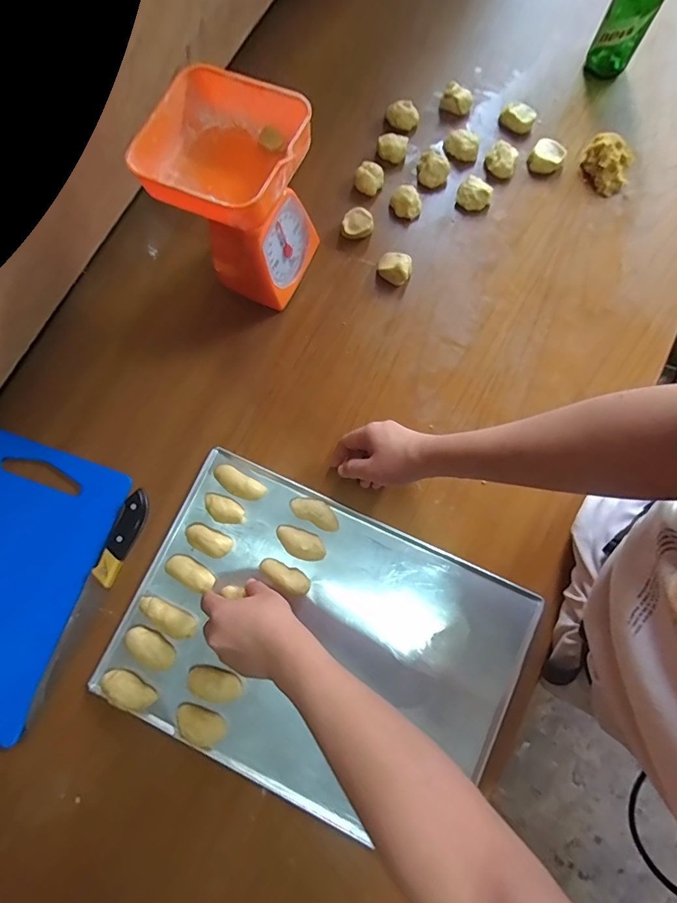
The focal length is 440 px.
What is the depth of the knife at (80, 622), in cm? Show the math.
Opposite edges: (145, 492), (24, 732)
True size parallel to the image plane ~ 33.0 cm
Apparent size = sqrt((145 - 24)**2 + (732 - 492)**2) = 269 px
Depth = focal length * true size / apparent size = 440 * 33.0 / 269 = 54.0 cm
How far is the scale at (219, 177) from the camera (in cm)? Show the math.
Opposite edges: (231, 70), (231, 290)
True size parallel to the image plane ~ 26.2 cm
Apparent size = 290 - 70 = 220 px
Depth = focal length * true size / apparent size = 440 * 26.2 / 220 = 52.4 cm
